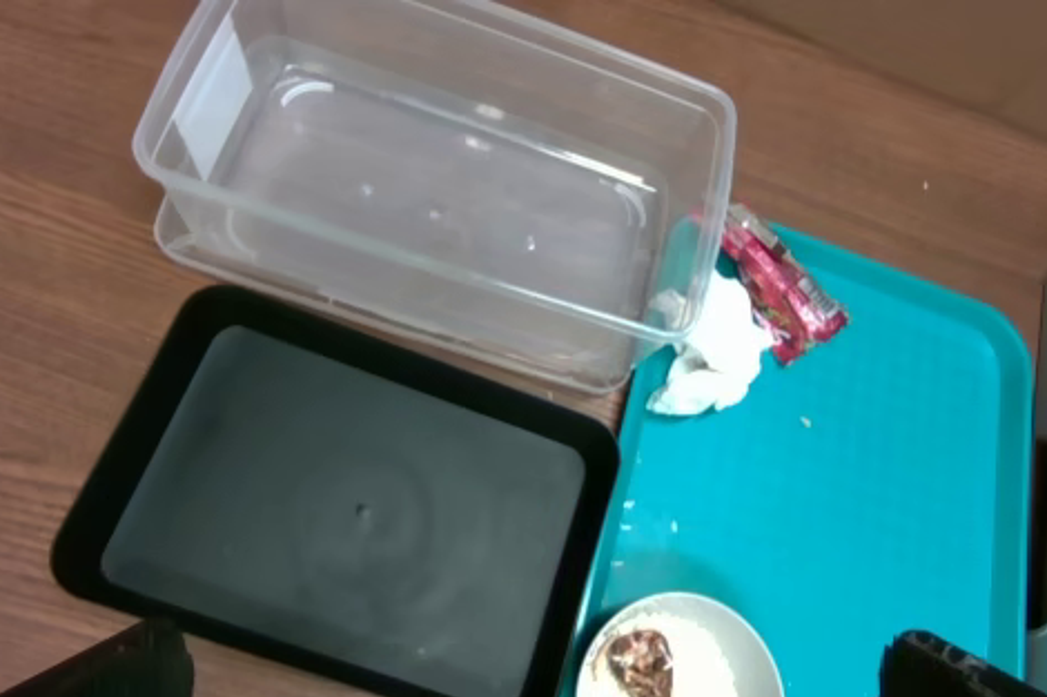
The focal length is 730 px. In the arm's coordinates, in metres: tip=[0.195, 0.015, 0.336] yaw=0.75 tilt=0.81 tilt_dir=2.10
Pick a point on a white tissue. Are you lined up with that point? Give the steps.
White tissue: at (711, 375)
Where the gripper would land if lowered vertically: (399, 647)
Gap right in the picture ≈ 0.188 m
Gap up in the picture ≈ 0.172 m
Picture right, in the arm's axes = (cos(yaw), sin(yaw)) = (cos(0.75), sin(0.75)) = (0.732, 0.682)
Picture up, in the arm's axes = (-sin(yaw), cos(yaw)) = (-0.682, 0.732)
Move = gap right × picture right + gap up × picture up = 0.188 × (0.732, 0.682) + 0.172 × (-0.682, 0.732) = (0.020, 0.254) m
Target = tip + move = (0.195, 0.015) + (0.020, 0.254) = (0.215, 0.269) m
Length of the move = √(0.020² + 0.254²) = 0.255 m
Lined up (within 0.02 m)? 0.255 ≥ 0.02, so no
